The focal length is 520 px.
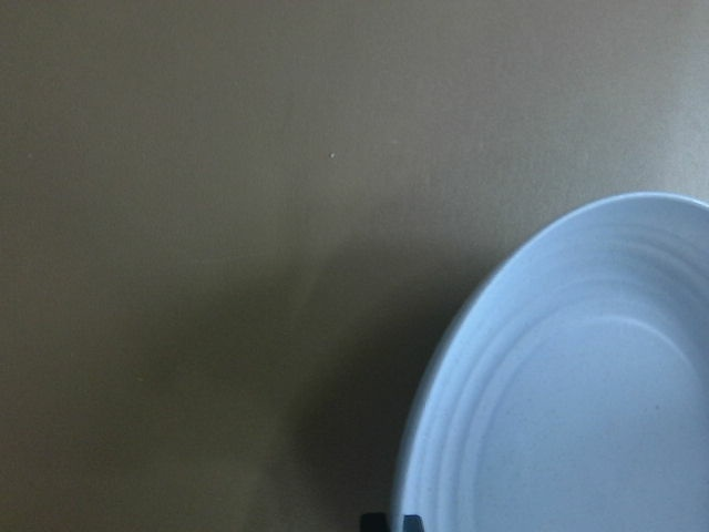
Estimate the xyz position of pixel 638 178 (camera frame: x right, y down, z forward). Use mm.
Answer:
(132, -42, 239)

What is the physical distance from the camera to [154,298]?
0.552 ft

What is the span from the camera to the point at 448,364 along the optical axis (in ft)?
0.563

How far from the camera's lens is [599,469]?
0.202 m

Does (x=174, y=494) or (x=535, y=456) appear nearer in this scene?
(x=174, y=494)

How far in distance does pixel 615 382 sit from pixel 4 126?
0.771 feet

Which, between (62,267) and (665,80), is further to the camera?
(665,80)

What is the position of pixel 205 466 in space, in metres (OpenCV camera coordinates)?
(-0.050, 0.066, 0.172)

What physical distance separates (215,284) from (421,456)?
0.089 meters

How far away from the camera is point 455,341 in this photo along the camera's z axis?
6.78 inches

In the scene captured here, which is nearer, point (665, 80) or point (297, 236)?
point (297, 236)

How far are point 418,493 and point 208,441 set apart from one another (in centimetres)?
7.1

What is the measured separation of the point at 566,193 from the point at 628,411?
0.094 metres

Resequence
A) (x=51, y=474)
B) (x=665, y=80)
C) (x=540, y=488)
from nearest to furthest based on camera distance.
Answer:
(x=51, y=474)
(x=540, y=488)
(x=665, y=80)

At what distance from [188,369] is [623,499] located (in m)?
0.176

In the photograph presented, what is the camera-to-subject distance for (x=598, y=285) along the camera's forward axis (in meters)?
0.200

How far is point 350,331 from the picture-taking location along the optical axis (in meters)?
0.190

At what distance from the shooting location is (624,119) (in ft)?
0.777

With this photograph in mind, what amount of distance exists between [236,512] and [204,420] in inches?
1.33

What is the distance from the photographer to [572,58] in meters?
0.228

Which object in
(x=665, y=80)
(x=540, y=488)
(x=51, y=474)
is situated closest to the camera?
(x=51, y=474)

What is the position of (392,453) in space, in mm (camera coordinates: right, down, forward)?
(14, 70, 195)

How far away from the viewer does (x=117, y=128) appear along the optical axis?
166 mm
